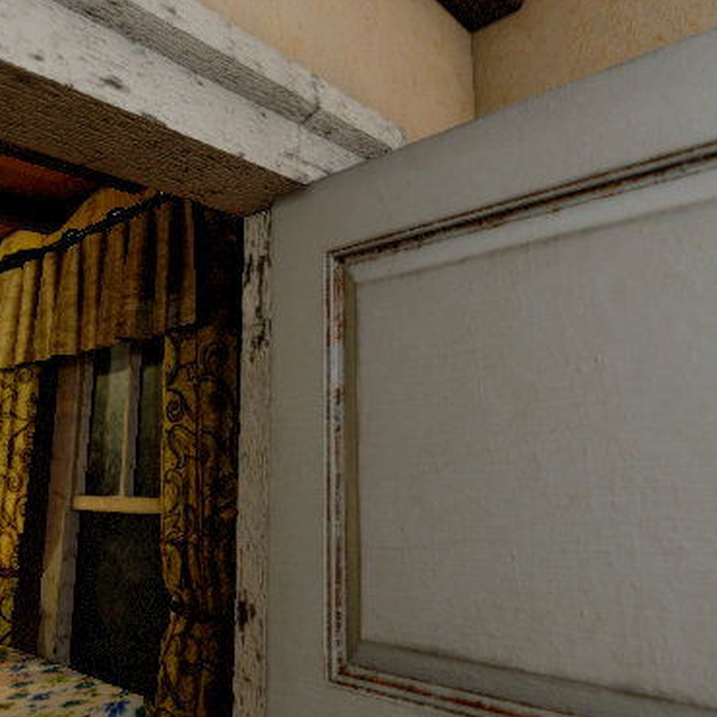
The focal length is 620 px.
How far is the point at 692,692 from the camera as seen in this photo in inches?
25.6

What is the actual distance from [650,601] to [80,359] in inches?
115

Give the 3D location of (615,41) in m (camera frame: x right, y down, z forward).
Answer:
(0.63, -0.78, 1.40)

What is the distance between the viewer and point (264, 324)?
1.25 meters

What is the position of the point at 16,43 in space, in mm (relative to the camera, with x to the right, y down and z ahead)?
(-418, -395, 807)

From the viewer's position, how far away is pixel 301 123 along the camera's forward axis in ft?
3.76

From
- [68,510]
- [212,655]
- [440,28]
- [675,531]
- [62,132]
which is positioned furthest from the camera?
[68,510]

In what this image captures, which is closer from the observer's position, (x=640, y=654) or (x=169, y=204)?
(x=640, y=654)

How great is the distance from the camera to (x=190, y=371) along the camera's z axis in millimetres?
2214

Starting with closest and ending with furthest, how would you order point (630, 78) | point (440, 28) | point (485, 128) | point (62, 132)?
point (630, 78), point (485, 128), point (62, 132), point (440, 28)

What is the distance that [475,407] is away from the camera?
34.0 inches

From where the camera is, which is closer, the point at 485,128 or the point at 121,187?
the point at 485,128

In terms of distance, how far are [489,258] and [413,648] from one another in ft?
1.85

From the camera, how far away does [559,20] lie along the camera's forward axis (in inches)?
59.5

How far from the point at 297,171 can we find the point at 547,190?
50cm

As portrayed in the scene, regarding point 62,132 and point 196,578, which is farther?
point 196,578

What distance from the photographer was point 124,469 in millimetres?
2767

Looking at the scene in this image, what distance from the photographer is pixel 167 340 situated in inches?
88.9

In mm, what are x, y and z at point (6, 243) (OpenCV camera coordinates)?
(-2007, -692, 3867)

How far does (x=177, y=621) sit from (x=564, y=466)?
1724 millimetres

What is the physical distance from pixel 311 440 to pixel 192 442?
119 cm

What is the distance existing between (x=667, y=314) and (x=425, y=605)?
0.52 metres

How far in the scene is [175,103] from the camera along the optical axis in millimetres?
964
